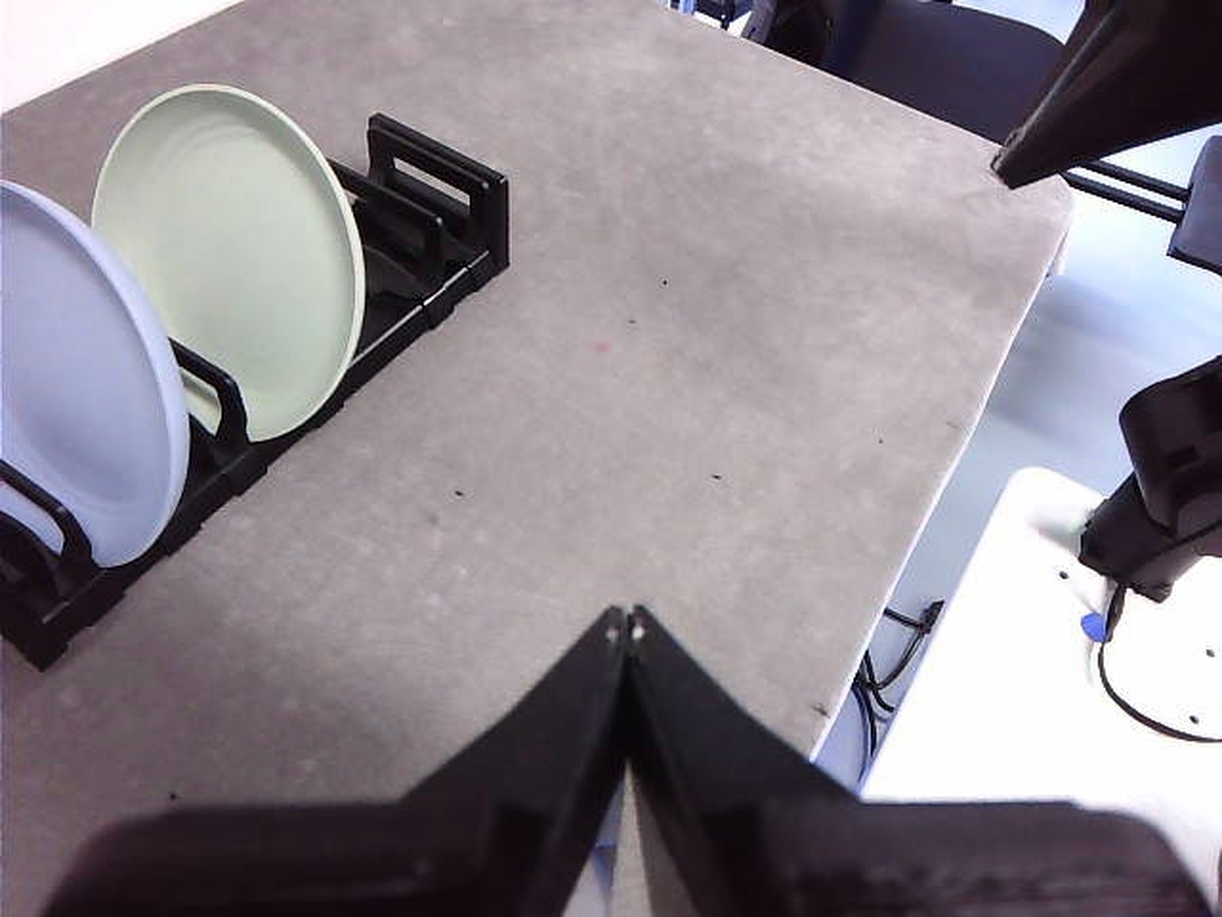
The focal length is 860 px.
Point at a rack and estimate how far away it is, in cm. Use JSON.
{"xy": [434, 247], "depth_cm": 58.9}
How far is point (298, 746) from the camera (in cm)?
43.5
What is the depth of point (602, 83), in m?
0.831
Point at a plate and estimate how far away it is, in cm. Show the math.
Location: (222, 209)
Endpoints: (147, 104), (340, 377)
Apparent size = √((340 − 147)² + (377 − 104)²) = 334 px
True size ≈ 18.2 cm
Distance from the camera = focal length × true size / apparent size = 860 × 18.2 / 334 = 46.9 cm
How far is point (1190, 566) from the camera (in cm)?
50.7
